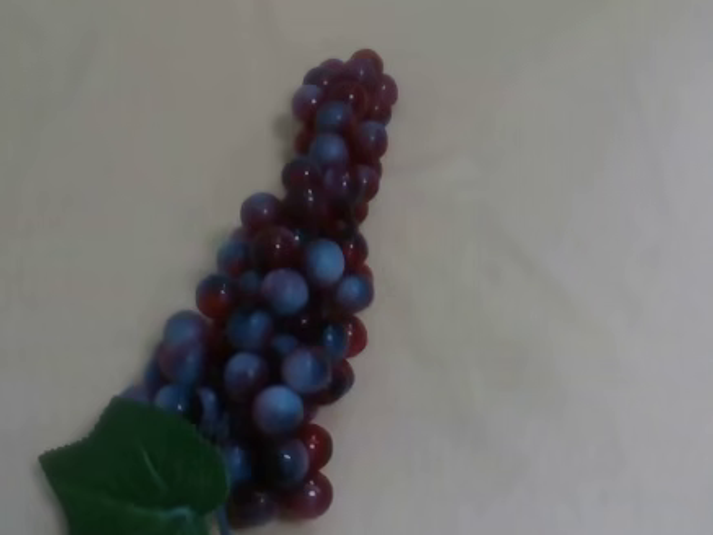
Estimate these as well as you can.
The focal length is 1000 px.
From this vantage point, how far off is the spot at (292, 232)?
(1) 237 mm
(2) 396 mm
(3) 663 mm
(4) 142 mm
(2) 396 mm
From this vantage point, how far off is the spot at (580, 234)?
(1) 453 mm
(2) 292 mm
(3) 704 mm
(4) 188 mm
(1) 453 mm
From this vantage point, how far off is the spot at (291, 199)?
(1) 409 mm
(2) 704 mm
(1) 409 mm
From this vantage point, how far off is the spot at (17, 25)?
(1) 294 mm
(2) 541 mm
(2) 541 mm
